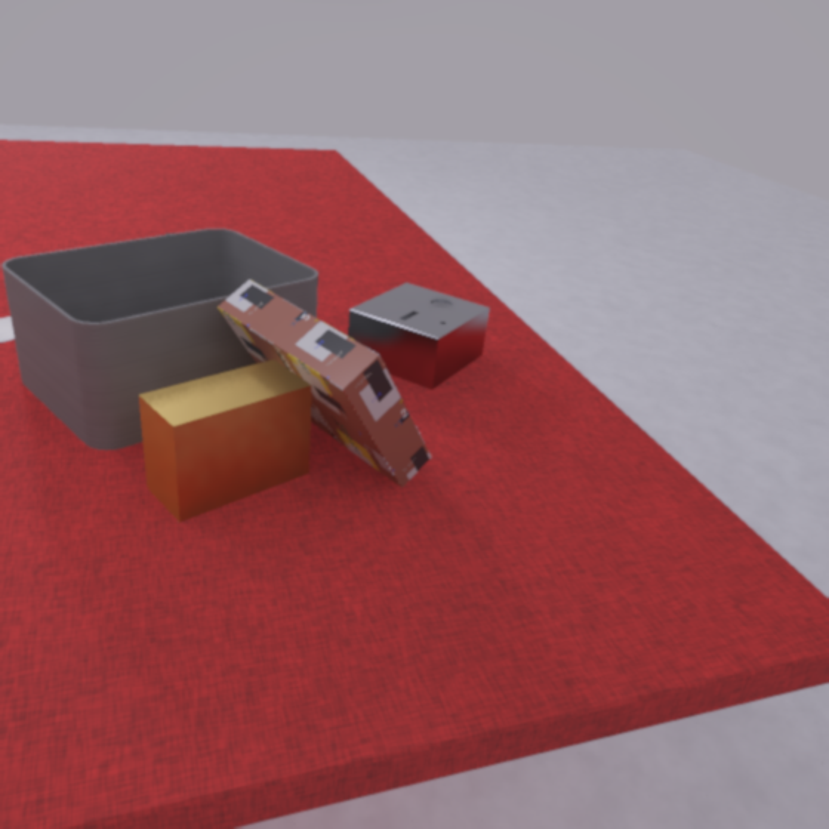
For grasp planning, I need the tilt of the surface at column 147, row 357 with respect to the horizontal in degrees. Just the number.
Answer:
90
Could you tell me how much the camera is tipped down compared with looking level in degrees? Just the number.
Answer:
29
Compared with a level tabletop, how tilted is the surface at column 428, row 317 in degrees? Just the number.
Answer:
0
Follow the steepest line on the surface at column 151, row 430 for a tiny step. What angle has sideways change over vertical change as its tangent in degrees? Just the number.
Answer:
0
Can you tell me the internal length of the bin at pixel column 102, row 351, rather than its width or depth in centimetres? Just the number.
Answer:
21.6
